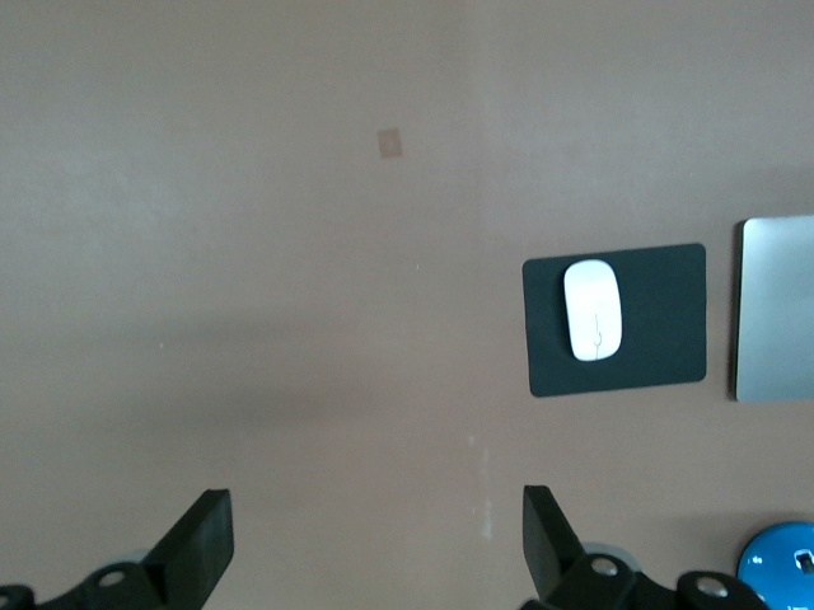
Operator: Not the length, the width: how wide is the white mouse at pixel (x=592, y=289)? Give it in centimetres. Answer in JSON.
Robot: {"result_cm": 5.8}
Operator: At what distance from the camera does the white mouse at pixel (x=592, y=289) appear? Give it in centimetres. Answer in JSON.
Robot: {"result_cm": 54.1}
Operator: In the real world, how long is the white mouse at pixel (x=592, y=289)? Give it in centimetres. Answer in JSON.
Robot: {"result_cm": 11.3}
